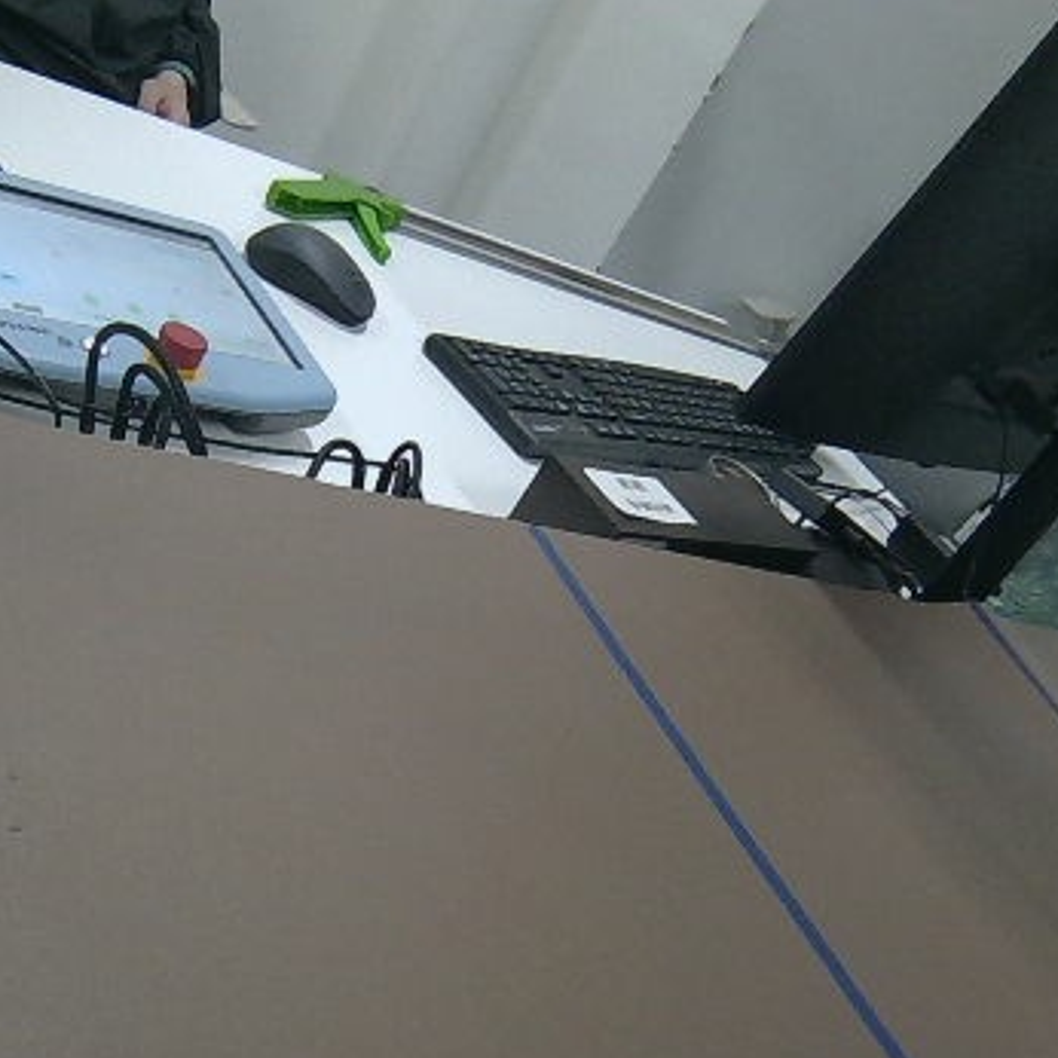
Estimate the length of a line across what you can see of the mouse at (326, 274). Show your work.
Actual span ≈ 10.3 cm
Endpoints: (255, 233), (374, 302)
Span in the image = √((374 - 255)² + (302 - 233)²) = 138 px
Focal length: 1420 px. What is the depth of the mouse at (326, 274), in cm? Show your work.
Depth = focal length · actual span / span in the image = 1420 · 10.3 / 138 = 106.0 cm
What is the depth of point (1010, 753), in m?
0.817
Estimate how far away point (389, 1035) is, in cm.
41.9
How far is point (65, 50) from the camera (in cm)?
151.4
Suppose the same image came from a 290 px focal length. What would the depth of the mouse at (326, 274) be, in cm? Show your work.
Depth = focal length · actual span / span in the image = 290 · 10.3 / 138 = 21.6 cm
